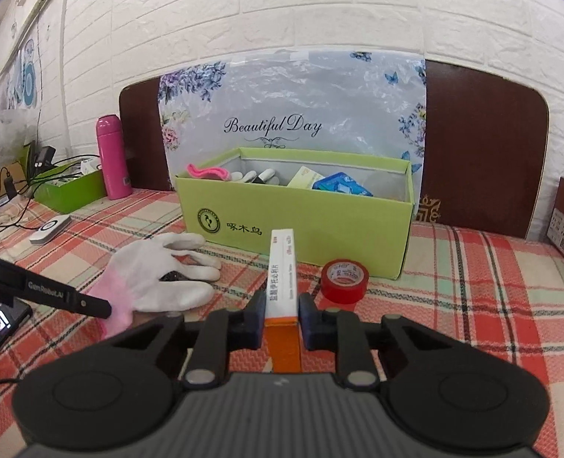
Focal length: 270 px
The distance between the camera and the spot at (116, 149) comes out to 52.2cm.
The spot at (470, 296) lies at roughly 23.3cm from the camera.
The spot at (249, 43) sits 39.2cm from the camera.
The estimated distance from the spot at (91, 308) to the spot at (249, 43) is 45.0cm.
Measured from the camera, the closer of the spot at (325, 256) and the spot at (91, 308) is the spot at (91, 308).
